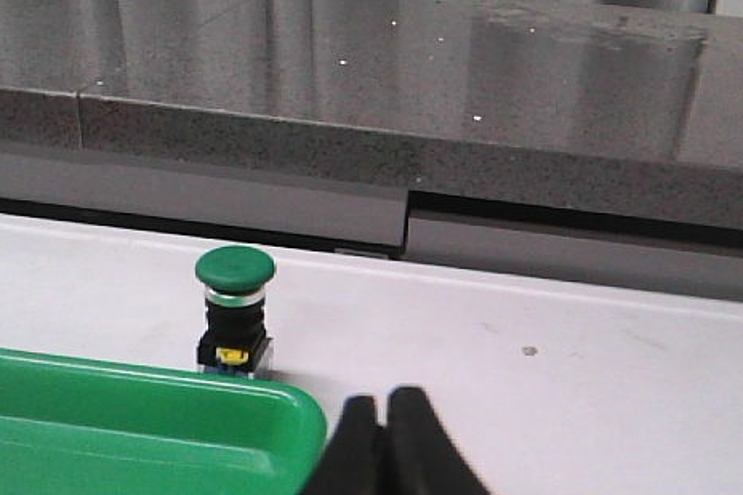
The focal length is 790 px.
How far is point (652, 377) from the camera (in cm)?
45.6
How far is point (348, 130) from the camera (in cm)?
51.1
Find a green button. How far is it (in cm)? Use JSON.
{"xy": [234, 269], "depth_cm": 37.7}
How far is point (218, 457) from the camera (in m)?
0.37
